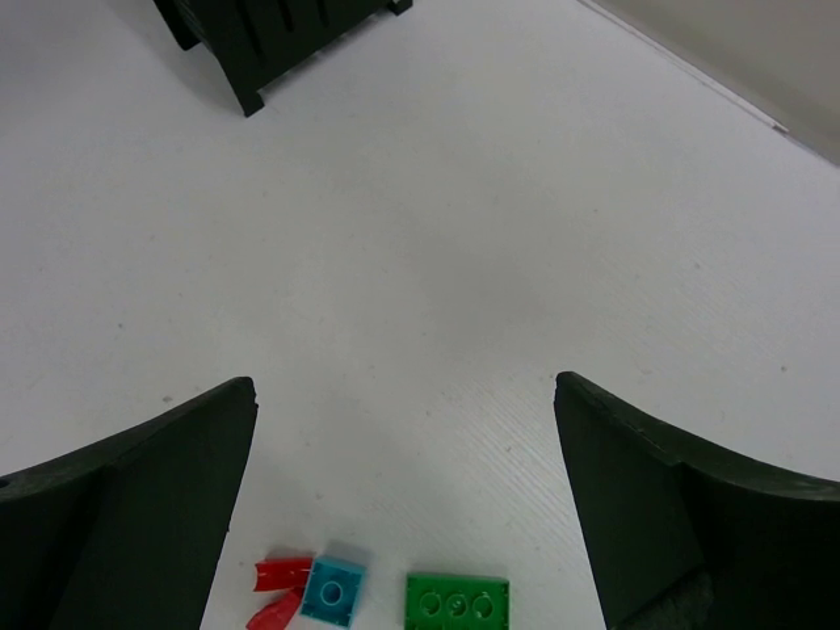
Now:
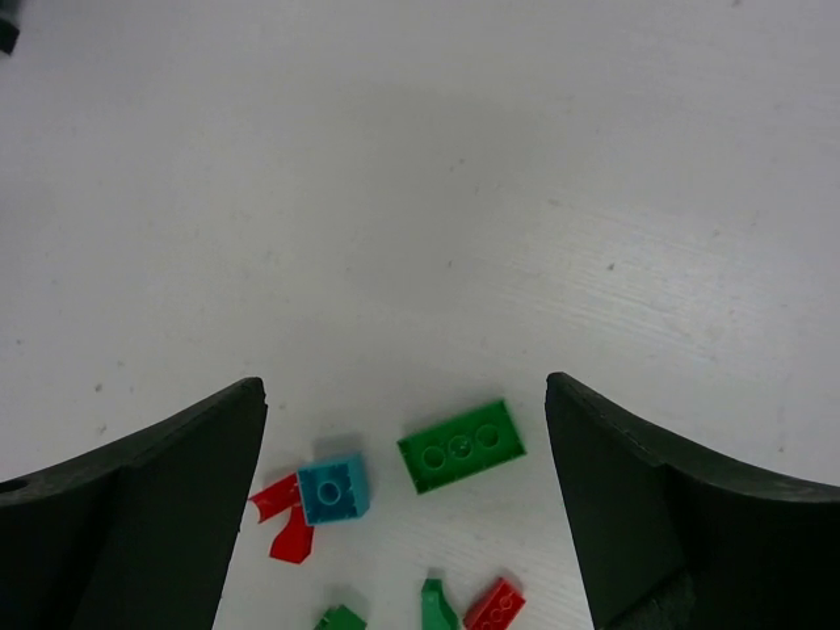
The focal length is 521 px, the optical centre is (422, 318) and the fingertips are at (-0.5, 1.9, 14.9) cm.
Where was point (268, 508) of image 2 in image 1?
[266, 581]
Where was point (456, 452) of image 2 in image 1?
[451, 608]
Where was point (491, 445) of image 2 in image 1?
[484, 616]
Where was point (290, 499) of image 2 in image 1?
[290, 581]
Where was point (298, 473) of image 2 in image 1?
[313, 562]
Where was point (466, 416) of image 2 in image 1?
[470, 581]
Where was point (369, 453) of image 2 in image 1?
[371, 573]
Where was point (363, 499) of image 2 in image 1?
[354, 612]
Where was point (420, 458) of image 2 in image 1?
[418, 599]
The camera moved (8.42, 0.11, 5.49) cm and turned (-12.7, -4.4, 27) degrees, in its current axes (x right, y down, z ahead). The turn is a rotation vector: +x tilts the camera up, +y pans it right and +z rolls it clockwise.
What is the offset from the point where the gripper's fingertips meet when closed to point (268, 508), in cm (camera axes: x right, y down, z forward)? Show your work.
Match in image 1: (266, 581)
Lens distortion: small
With the camera's turn undone = (266, 581) rotated by (12.7, 4.4, -27) degrees = (416, 478)
Parallax in x = 416 - 268 = 148 px
Pixels from centre = 416 - 422 = -6 px
Depth = (focal length * move right - pixels from centre * move ahead) / parallax = (521 * 8.42 - (-6) * 5.49) / 148 = (4386.82 - (-32.94)) / 148 = 4419.76 / 148 = 29.9 cm
Right of the camera = (x - centre x) * depth / focal length = (268 - 422) * 29.9 / 521 = -8.8 cm
Down from the camera = (y - centre y) * depth / focal length = (508 - 318) * 29.9 / 521 = 10.9 cm
From the fingertips = (right, down, depth) - fingertips = (-8.8, 10.9, 29.9) - (-0.5, 1.9, 14.9) = (-8.3, 9.0, 15.0) cm
Would closing now pinch that exact spot? no
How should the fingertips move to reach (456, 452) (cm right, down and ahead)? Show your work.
Match in image 1: (451, 608)
Lens distortion: small
With the camera's turn undone = (451, 608) rotated by (12.7, 4.4, -27) degrees = (580, 429)
Parallax in x = 580 - 456 = 124 px
Pixels from centre = 580 - 422 = 158 px
Depth = (focal length * move right - pixels from centre * move ahead) / parallax = (521 * 8.42 - 158 * 5.49) / 124 = (4386.82 - 867.42) / 124 = 3519.4 / 124 = 28.4 cm
Right of the camera = (x - centre x) * depth / focal length = (456 - 422) * 28.4 / 521 = 1.9 cm
Down from the camera = (y - centre y) * depth / focal length = (452 - 318) * 28.4 / 521 = 7.3 cm
From the fingertips = (right, down, depth) - fingertips = (1.9, 7.3, 28.4) - (-0.5, 1.9, 14.9) = (2.4, 5.4, 13.5) cm
Would closing now pinch that exact spot? no
